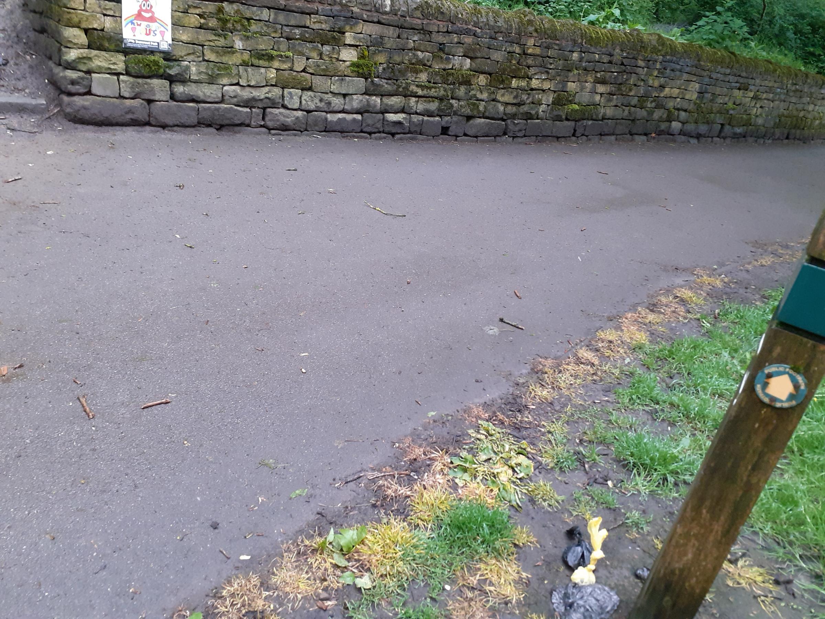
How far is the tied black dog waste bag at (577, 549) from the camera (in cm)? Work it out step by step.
Endpoints: (578, 526), (571, 569)
Real span ≈ 18.3 cm
Apparent span = sqrt((578 - 571)^2 + (569 - 526)^2) = 44 px
Focal length ≈ 580 px
Depth = focal length * real span / apparent span = 580 * 18.3 / 44 = 241.2 cm
